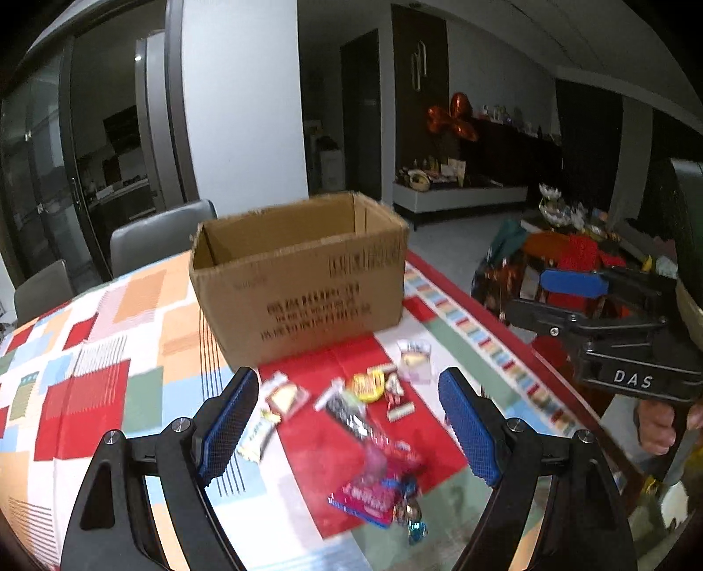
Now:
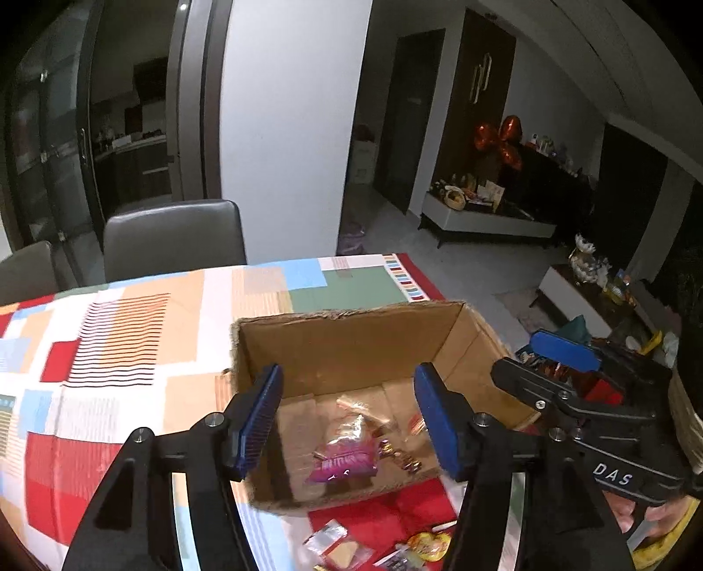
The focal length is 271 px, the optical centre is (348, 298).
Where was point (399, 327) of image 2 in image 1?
[308, 217]
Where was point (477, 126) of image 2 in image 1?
[427, 110]
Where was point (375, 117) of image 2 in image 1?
[334, 126]
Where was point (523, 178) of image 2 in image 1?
[484, 149]
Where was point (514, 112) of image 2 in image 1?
[459, 89]
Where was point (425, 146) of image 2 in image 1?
[383, 141]
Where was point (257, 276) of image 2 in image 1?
hidden
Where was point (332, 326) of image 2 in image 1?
[259, 218]
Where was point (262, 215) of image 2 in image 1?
hidden
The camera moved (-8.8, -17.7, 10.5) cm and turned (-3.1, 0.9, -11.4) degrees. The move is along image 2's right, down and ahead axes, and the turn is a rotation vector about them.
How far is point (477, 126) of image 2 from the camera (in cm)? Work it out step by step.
Match in image 1: (427, 110)
Lens distortion: too large to triangulate
Depth: about 187.1 cm
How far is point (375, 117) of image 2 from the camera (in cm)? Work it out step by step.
Match in image 1: (334, 126)
Lens distortion: too large to triangulate
Depth: about 290.6 cm
